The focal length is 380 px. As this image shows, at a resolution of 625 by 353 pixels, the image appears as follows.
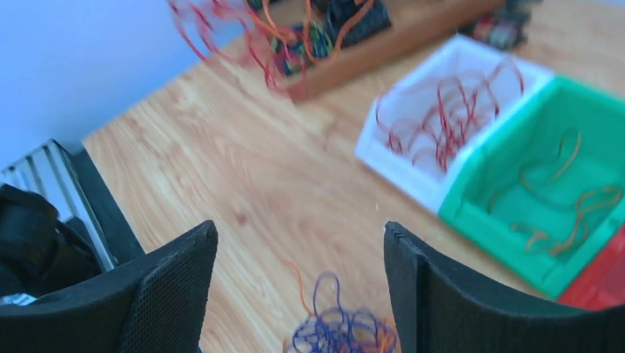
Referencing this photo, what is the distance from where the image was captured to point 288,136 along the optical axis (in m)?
0.523

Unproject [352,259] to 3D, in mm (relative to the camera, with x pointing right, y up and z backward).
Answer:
(42, -88, -393)

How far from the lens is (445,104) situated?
0.457 metres

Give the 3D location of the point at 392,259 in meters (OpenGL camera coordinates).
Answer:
(0.028, -0.029, -0.131)

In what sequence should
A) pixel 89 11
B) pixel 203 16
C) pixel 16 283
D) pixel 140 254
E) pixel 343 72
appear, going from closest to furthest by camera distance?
pixel 16 283 < pixel 140 254 < pixel 343 72 < pixel 89 11 < pixel 203 16

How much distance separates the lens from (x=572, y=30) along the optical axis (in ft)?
1.699

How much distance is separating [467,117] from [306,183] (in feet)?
0.684

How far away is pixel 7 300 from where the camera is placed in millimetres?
440

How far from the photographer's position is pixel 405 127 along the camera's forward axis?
0.441 metres

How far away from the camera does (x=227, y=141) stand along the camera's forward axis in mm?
544

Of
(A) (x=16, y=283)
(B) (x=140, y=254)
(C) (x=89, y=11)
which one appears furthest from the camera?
(C) (x=89, y=11)

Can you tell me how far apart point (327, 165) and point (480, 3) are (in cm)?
32.5

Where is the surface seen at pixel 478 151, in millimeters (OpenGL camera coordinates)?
(152, 23, -340)

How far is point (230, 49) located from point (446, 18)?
0.375m

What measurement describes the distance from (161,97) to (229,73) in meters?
0.125

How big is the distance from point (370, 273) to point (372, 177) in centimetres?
12.0

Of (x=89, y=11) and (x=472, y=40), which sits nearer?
(x=472, y=40)

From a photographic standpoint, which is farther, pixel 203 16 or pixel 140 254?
pixel 203 16

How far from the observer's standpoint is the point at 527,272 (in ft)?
1.017

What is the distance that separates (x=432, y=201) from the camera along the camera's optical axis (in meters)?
0.369

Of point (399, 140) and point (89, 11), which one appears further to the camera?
point (89, 11)

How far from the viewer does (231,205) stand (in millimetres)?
472

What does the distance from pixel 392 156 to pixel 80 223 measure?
42.7 cm
